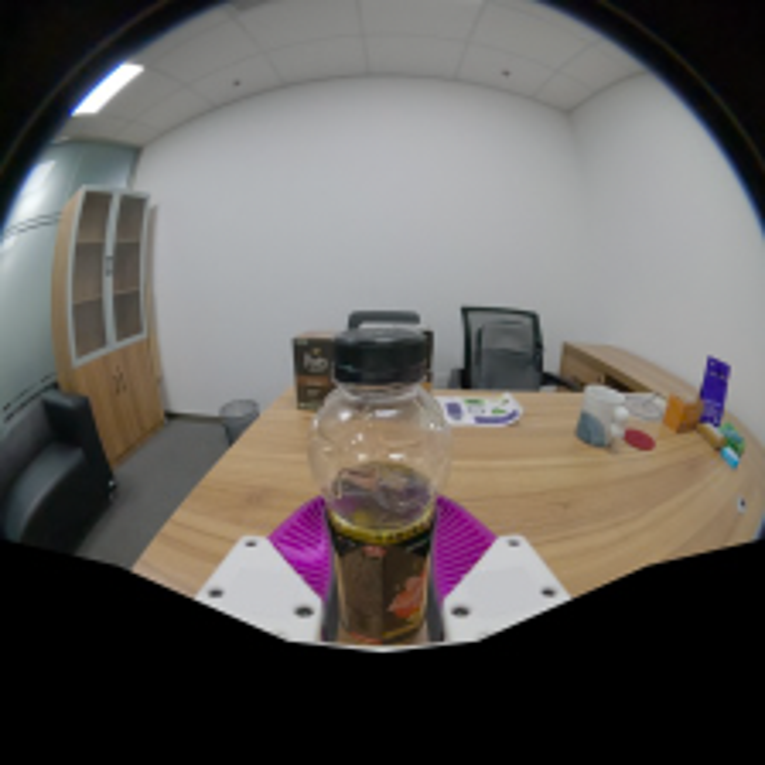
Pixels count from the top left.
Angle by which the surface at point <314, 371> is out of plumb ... 0°
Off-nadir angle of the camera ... 71°
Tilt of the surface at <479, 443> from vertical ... 90°
